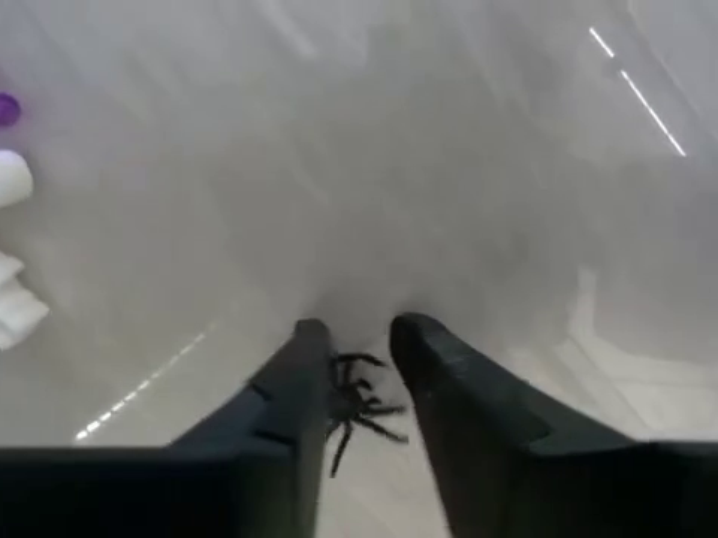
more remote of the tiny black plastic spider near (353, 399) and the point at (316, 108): the tiny black plastic spider near (353, 399)
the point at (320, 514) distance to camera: 0.125m
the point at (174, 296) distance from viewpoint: 0.106m
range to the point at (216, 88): 0.087m
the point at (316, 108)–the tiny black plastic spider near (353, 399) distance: 0.062m
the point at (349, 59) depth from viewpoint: 0.083m
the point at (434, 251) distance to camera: 0.094m
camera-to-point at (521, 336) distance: 0.099m
